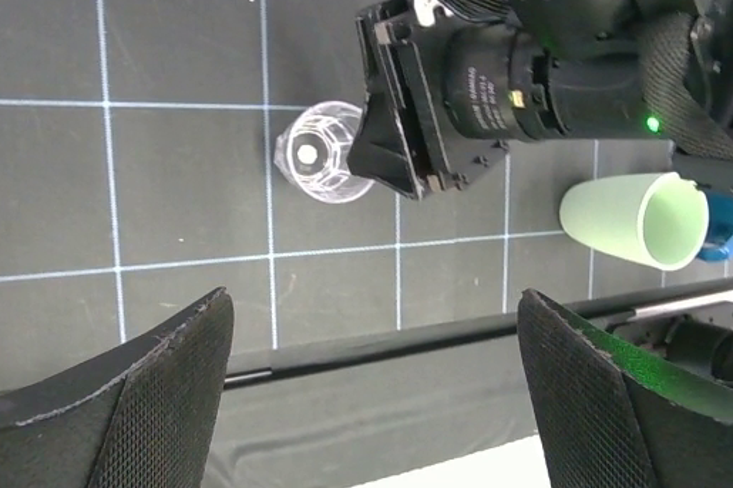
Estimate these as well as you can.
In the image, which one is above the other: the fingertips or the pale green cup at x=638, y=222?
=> the pale green cup at x=638, y=222
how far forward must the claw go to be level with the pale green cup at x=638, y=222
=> 19.7 centimeters
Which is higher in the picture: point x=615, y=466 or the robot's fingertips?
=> the robot's fingertips
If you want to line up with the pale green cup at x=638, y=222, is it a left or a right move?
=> right
